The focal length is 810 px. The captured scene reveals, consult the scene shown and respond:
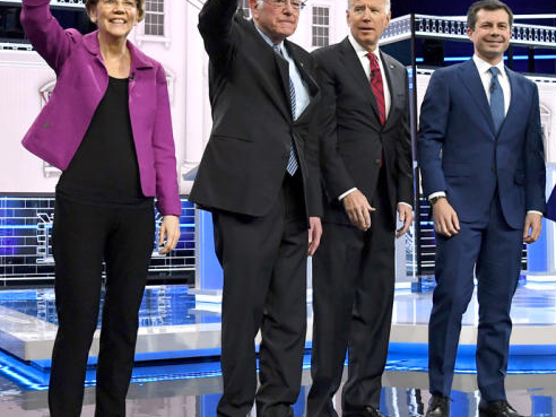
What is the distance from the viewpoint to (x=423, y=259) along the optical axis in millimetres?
12539

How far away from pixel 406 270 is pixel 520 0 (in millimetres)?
9222

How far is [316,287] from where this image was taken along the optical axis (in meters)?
2.87

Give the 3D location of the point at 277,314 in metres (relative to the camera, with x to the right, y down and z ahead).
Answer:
(0.00, 0.34, 2.65)

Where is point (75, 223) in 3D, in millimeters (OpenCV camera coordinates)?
(-583, 42, 2292)

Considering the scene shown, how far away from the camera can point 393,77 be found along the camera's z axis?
10.2 ft

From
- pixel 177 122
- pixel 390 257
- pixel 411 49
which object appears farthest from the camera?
pixel 177 122

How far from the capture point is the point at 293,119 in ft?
8.75

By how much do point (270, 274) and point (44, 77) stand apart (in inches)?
340

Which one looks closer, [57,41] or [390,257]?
[57,41]

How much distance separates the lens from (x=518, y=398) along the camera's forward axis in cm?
365

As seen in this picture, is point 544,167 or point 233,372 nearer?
point 233,372

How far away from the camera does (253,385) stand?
2.55m

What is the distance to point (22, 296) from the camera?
8516 mm

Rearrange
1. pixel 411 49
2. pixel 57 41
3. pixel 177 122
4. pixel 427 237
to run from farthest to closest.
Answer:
pixel 427 237 → pixel 177 122 → pixel 411 49 → pixel 57 41

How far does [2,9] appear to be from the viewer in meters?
10.5

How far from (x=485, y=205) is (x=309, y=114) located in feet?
2.66

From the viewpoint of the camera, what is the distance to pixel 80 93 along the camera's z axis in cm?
232

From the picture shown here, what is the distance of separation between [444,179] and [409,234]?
6938mm

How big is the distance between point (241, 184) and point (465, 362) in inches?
118

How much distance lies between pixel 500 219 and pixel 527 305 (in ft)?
12.4

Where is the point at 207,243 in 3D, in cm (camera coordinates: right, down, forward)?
(-62, 31, 709)

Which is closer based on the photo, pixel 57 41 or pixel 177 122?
pixel 57 41
